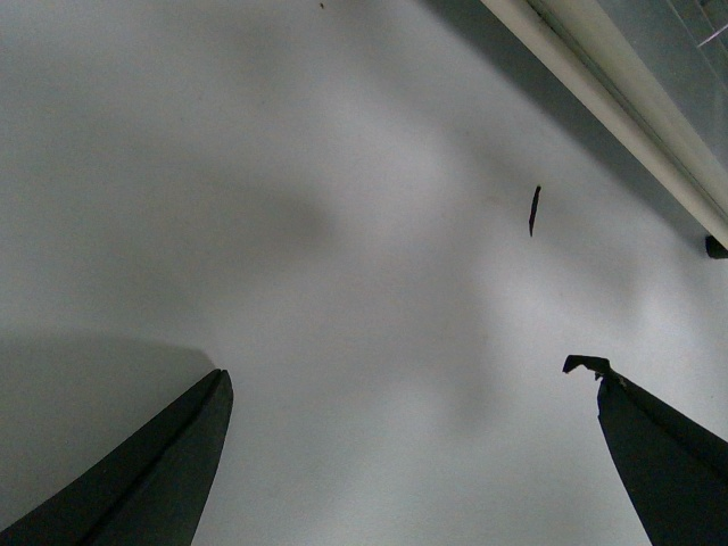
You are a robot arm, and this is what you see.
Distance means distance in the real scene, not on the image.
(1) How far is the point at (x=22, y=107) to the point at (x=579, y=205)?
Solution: ~20.0 centimetres
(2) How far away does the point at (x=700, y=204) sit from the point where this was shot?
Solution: ~21.9 centimetres
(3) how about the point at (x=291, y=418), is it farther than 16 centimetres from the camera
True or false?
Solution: false
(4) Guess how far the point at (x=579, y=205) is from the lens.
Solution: ~20.3 centimetres
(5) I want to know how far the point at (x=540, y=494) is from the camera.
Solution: ~16.7 centimetres
